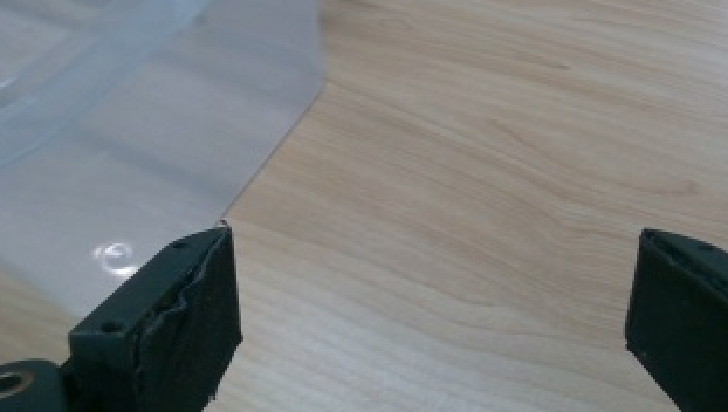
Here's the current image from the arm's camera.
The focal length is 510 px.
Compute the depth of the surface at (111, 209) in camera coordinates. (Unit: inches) Estimated at 9.1 inches.
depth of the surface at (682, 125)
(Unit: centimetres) It's about 24.6 centimetres away.
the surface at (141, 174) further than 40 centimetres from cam No
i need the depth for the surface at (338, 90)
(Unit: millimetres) Close to 272 millimetres.
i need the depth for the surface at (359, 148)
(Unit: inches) 9.7 inches.
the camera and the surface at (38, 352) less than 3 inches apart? No
